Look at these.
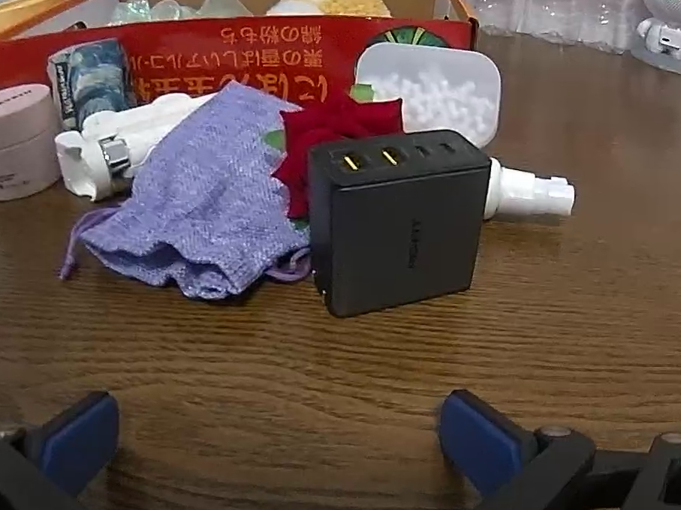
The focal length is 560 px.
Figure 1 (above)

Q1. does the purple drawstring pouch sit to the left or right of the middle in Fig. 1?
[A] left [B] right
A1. A

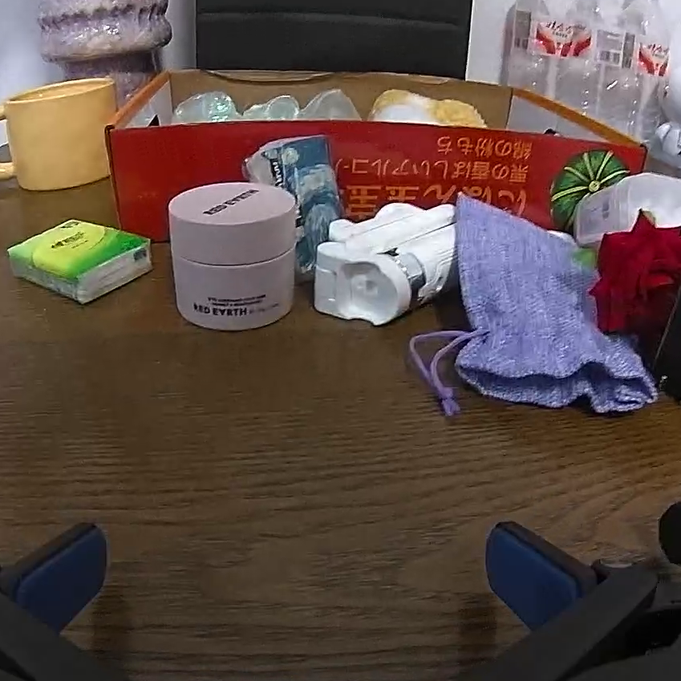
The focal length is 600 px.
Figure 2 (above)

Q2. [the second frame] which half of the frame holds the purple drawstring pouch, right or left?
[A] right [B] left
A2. A

